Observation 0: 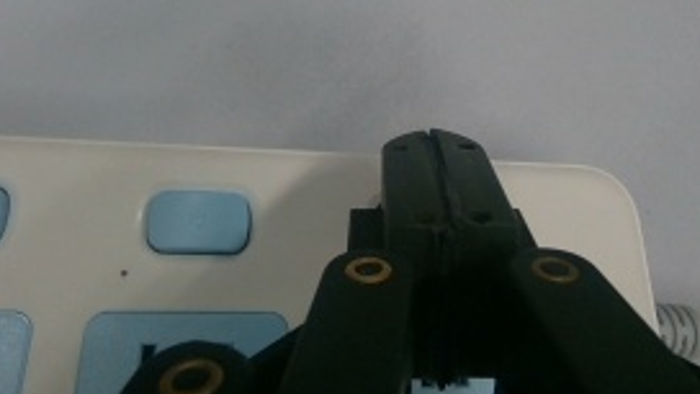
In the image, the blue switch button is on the left.
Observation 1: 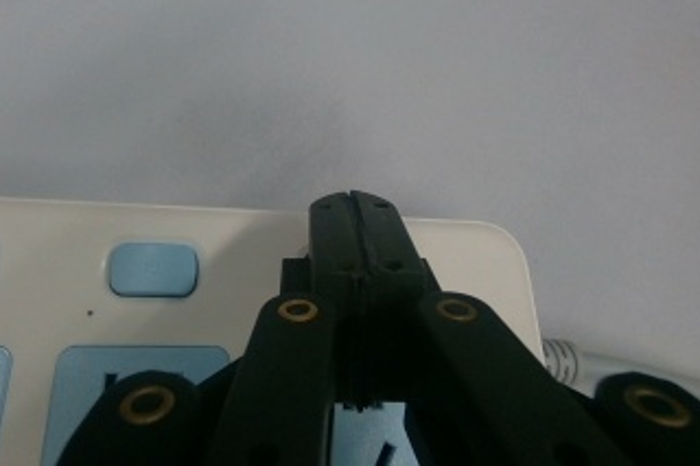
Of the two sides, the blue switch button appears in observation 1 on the left.
